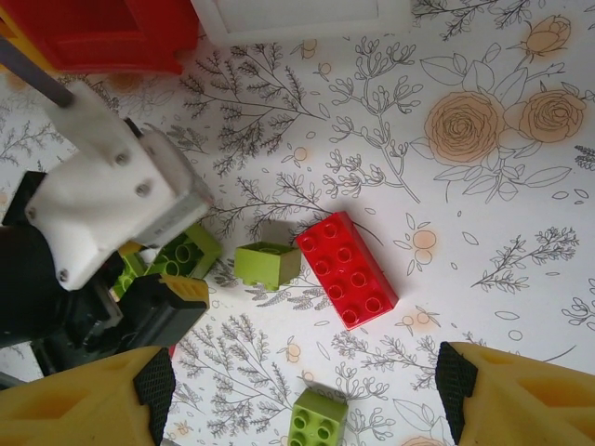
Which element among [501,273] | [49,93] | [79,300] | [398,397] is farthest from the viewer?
[398,397]

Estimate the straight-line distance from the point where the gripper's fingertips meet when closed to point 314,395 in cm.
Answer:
16.9

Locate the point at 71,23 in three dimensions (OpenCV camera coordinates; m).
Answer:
(-0.175, -0.152, 0.274)

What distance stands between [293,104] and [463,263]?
143mm

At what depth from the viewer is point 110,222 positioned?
15.6 centimetres

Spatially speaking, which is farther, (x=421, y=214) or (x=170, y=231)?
(x=421, y=214)

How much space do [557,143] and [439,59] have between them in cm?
7.5

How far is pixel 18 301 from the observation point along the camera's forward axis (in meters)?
0.152

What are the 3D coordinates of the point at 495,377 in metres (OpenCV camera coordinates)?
(0.038, 0.030, 0.070)

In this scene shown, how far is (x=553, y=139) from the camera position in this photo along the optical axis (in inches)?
7.13

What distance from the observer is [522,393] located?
6.4cm

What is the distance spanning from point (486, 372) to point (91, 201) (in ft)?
0.526

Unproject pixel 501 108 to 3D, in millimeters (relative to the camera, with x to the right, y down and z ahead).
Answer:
(106, -60, 189)

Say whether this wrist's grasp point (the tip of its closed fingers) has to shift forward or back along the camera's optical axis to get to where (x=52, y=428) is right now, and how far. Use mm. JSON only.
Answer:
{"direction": "back", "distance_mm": 37}

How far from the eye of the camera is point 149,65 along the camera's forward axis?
24.1cm

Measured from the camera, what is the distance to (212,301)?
0.901ft

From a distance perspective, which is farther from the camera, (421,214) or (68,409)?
(421,214)

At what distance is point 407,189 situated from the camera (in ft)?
0.694

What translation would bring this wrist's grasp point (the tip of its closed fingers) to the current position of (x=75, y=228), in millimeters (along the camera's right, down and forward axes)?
(-101, -33, 66)

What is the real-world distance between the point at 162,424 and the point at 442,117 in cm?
19.3

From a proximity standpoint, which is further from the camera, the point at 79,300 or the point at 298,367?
the point at 298,367

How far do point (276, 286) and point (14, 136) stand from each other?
333 mm

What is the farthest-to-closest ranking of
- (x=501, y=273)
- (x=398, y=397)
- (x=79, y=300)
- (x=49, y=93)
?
1. (x=398, y=397)
2. (x=501, y=273)
3. (x=79, y=300)
4. (x=49, y=93)

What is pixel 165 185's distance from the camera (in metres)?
0.154

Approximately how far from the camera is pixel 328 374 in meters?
0.240

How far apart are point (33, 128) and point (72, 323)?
0.267 m

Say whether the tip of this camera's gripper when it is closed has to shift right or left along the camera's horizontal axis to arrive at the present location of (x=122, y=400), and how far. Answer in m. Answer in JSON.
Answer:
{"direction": "left", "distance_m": 0.035}
